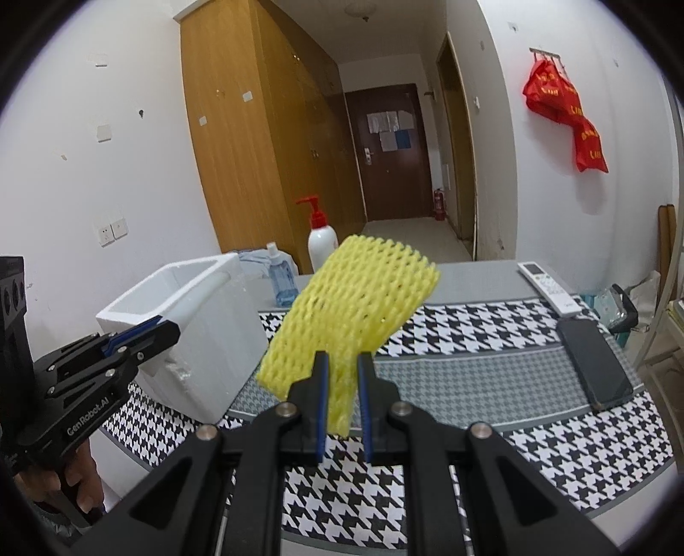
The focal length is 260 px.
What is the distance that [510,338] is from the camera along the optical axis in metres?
0.311

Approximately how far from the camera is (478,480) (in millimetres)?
47

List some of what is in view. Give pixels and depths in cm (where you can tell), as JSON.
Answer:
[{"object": "dark phone", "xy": [594, 364]}, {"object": "houndstooth cloth", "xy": [534, 427], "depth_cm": 18.7}, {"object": "box", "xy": [213, 312], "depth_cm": 28.6}, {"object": "blue bottle", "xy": [281, 278], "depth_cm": 48.9}, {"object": "yellow foam net sleeve", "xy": [354, 299]}, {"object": "remote", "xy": [549, 286], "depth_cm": 35.9}]

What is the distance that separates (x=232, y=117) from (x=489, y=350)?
167.4 cm

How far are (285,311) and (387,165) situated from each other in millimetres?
3569

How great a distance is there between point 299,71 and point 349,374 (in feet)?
7.809

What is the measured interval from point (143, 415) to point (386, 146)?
3.889 metres

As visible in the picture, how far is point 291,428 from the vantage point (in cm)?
7.2

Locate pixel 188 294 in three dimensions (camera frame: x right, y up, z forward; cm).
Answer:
(-12.6, -0.3, 18.8)

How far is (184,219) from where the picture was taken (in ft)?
4.445

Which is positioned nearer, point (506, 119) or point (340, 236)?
point (506, 119)

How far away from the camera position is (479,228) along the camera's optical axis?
1.864m

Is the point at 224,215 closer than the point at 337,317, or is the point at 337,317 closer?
the point at 337,317

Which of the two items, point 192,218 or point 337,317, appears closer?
point 337,317

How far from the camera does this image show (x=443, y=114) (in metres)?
2.264

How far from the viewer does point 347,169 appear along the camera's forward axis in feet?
9.699

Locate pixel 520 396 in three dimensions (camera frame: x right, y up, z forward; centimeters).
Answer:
(20.0, -11.8, 22.8)

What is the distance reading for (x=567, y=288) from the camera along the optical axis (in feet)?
1.220
